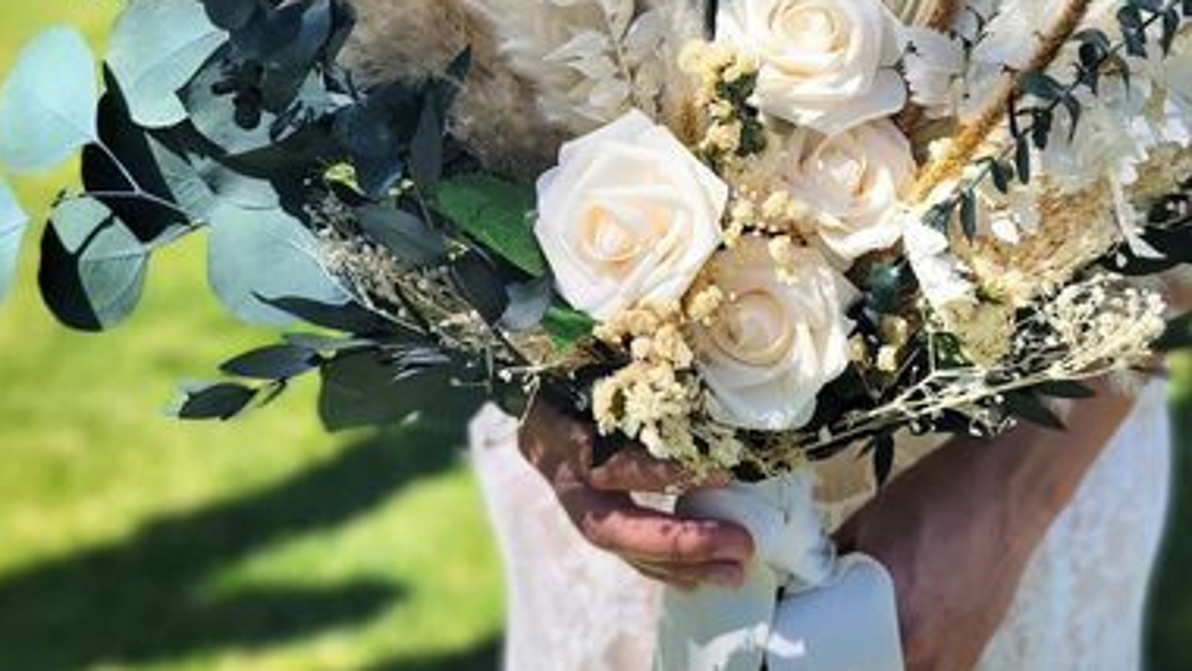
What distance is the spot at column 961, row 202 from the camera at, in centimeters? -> 106cm
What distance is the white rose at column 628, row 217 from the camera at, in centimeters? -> 104cm
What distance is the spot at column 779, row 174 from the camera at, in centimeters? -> 109cm
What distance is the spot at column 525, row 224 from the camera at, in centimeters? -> 109cm
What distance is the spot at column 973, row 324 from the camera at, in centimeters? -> 108cm
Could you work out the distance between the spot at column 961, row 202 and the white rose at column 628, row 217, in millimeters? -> 128mm
